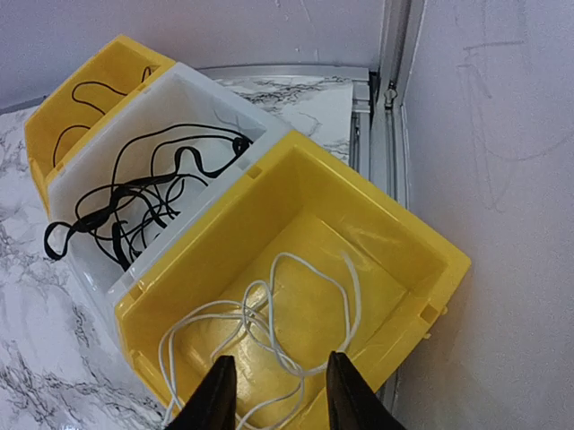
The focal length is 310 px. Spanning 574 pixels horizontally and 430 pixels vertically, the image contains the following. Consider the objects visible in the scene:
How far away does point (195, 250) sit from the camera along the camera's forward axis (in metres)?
0.153

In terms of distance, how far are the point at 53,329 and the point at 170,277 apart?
0.190m

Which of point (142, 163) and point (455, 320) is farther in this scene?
point (142, 163)

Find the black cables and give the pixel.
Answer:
(134, 206)

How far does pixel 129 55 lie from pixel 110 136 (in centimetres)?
11.0

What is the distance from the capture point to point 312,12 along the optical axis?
258 millimetres

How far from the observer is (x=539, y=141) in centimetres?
7.6

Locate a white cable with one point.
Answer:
(269, 331)

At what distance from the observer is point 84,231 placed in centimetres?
18.9

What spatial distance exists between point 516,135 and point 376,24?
229mm

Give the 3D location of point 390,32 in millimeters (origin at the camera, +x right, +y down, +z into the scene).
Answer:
(106, -172, 248)

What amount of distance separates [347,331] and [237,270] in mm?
86

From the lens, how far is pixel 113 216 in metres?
0.231

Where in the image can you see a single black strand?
(91,83)

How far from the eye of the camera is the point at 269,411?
17.8 cm

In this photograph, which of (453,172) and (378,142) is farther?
(378,142)

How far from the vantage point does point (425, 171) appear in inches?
8.85

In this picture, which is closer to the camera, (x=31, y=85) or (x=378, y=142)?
(x=378, y=142)

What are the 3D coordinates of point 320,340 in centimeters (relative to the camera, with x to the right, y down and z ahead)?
(2.7, 8.6, 19.4)

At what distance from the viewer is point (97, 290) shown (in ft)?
0.609
